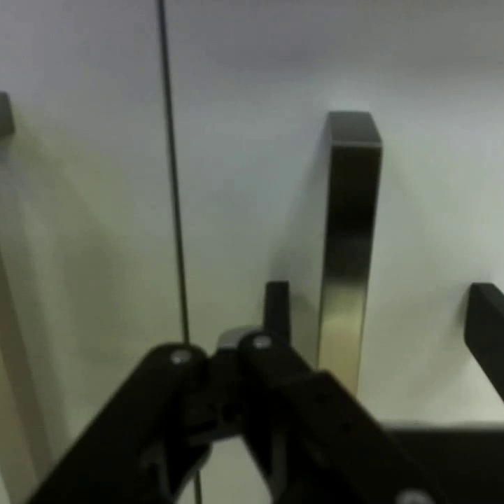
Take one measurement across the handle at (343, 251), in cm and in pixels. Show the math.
Real size ≈ 1.2 cm
Endpoints: (324, 251), (371, 253)
Size in pixels = √((371 − 324)² + (253 − 251)²) = 47 px
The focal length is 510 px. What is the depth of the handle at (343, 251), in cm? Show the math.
Distance = focal length × real size / size in pixels = 510 × 1.2 / 47 = 13.0 cm
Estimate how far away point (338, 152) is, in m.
0.121
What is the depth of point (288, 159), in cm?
15.0
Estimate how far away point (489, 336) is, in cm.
14.7
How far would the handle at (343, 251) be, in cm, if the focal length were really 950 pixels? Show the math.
Distance = focal length × real size / size in pixels = 950 × 1.2 / 47 = 24.3 cm
